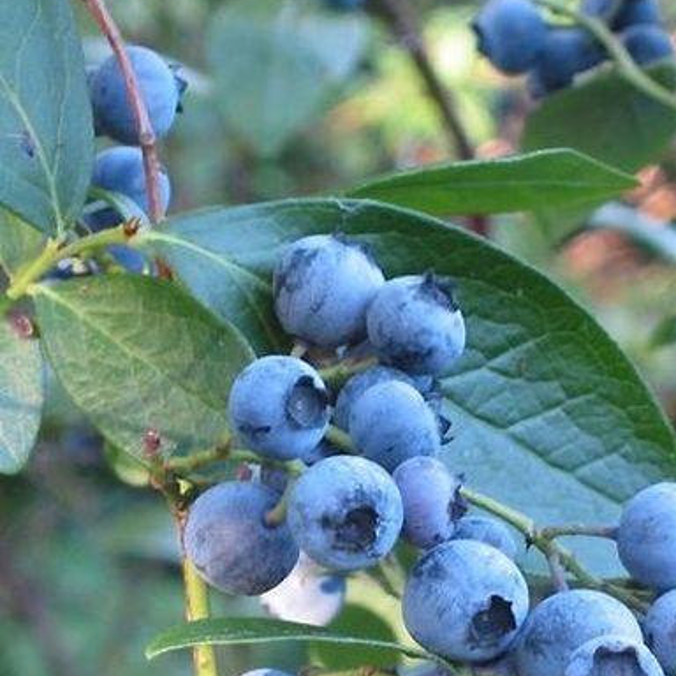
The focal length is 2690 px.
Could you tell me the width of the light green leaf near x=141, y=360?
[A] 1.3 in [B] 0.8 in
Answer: [B]
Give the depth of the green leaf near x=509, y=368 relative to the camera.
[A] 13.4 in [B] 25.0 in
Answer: [A]
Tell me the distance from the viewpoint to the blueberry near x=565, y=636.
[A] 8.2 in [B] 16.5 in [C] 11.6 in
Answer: [C]
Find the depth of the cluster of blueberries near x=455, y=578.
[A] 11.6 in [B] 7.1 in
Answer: [A]
